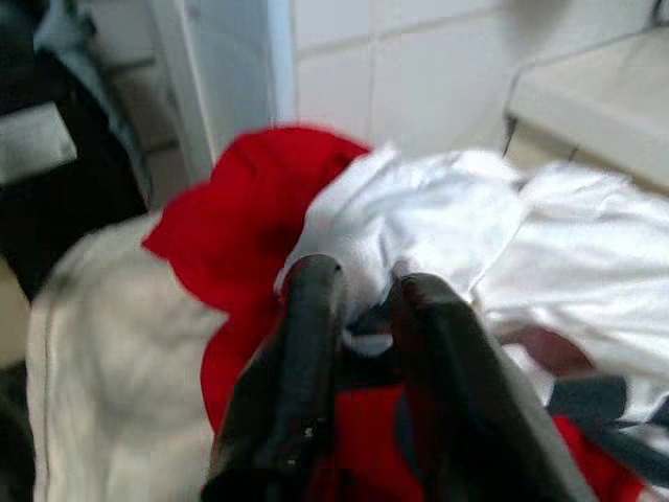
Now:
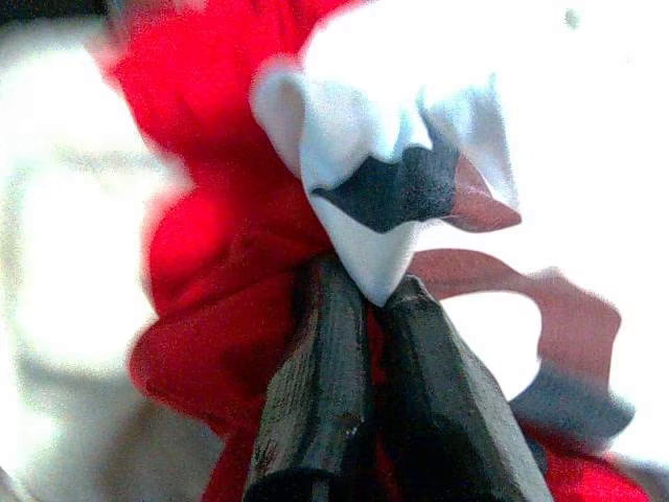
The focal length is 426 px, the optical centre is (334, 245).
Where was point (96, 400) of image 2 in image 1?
out of view
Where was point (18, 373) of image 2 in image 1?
out of view
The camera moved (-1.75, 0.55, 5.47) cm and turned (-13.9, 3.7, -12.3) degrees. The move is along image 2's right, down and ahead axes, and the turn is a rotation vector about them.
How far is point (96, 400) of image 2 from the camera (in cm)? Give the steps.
In image 1: out of view, so can't triangulate
Depth ~ 13.1 cm
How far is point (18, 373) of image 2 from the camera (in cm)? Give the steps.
In image 1: out of view, so can't triangulate
Depth ~ 13.0 cm
